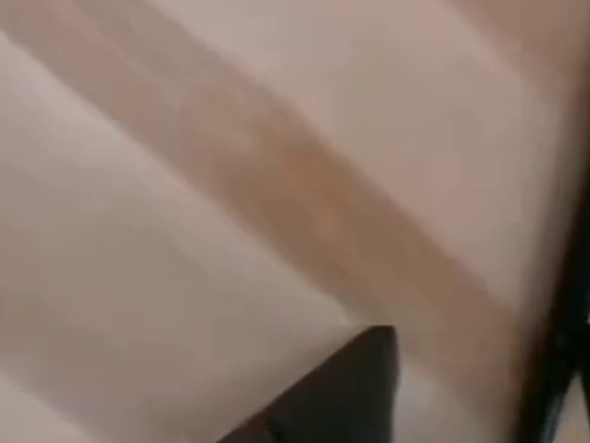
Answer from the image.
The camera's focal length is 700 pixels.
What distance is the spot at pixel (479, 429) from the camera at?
roughly 102 millimeters
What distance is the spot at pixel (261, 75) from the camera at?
roughly 90 millimeters
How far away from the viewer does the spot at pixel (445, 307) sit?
roughly 96 millimeters
